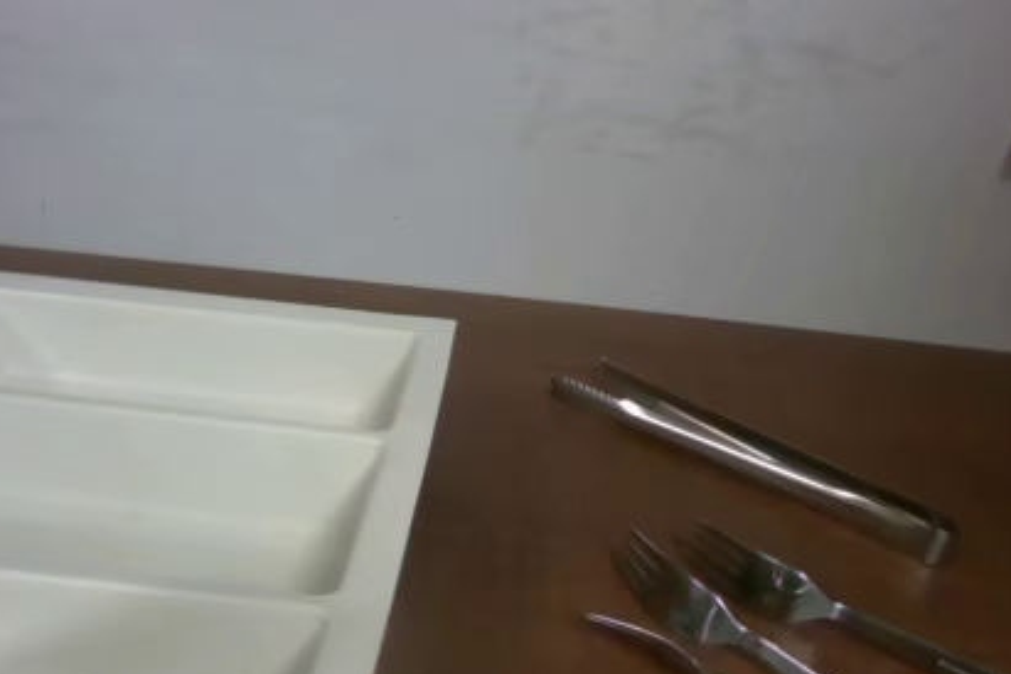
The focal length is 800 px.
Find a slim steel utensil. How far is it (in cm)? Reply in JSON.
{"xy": [653, 409], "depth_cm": 46.9}
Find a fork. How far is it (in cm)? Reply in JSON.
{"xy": [763, 581], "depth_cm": 34.7}
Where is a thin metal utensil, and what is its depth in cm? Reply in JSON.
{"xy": [648, 638], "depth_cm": 32.3}
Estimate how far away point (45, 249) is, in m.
0.613
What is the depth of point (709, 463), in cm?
44.0
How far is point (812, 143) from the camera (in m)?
0.545
